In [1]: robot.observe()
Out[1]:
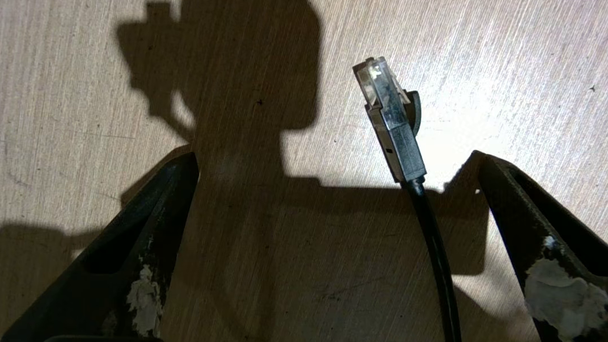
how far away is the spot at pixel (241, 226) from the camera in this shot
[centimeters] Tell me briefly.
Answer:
The depth of the spot at pixel (241, 226) is 14.0 centimetres.
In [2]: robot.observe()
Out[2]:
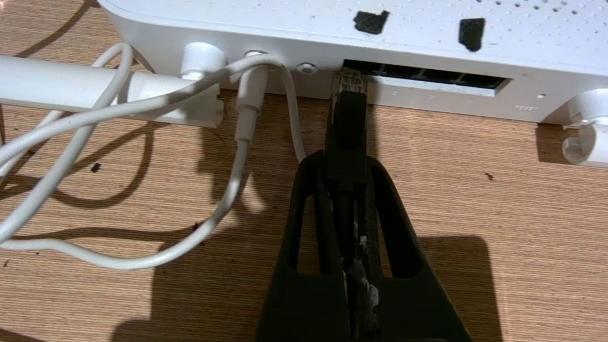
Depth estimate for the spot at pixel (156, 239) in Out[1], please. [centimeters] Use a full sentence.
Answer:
The picture puts the spot at pixel (156, 239) in Out[1] at a depth of 8.5 centimetres.
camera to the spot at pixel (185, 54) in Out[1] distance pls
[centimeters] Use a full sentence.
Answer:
The camera is separated from the spot at pixel (185, 54) in Out[1] by 13.0 centimetres.
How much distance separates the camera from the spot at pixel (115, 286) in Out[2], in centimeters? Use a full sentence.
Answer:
The distance from the camera to the spot at pixel (115, 286) in Out[2] comes out to 11.6 centimetres.
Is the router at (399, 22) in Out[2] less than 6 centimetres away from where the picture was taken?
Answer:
Nope.
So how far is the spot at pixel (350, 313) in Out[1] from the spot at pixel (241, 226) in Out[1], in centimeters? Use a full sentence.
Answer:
The segment joining the spot at pixel (350, 313) in Out[1] and the spot at pixel (241, 226) in Out[1] has a length of 5.4 centimetres.
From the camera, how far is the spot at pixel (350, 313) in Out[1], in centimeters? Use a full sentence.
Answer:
Looking through the camera, the spot at pixel (350, 313) in Out[1] is about 14.0 centimetres away.
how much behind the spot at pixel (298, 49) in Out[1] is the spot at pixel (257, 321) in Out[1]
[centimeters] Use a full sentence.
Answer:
The front-to-back separation from the spot at pixel (298, 49) in Out[1] back to the spot at pixel (257, 321) in Out[1] is 2.2 centimetres.
